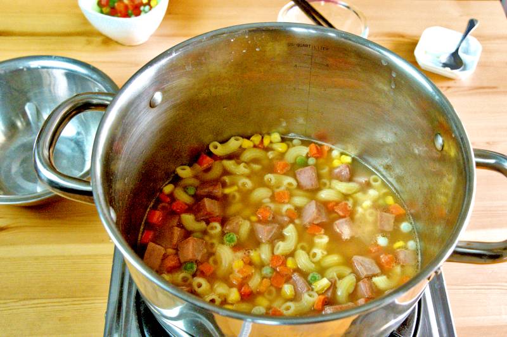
What is the distance between the small white container at pixel (445, 46) and the gas burner at pixel (147, 324), measured point to point in m? Return JSON. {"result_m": 0.438}
What is the distance between the spot at pixel (219, 15) and the spot at pixel (131, 46), measured point to point in m? Return JSON. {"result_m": 0.107}
What is the distance between the spot at pixel (76, 242) and the spot at pixel (314, 124), measured point to point in m? Return JSON. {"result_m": 0.247}
Is the gas burner set back farther from the camera than the small white container at pixel (445, 46)? Return JSON. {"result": false}
What's the camera's distance to the spot at pixel (131, 46) in m? Return JSON. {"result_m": 0.830}
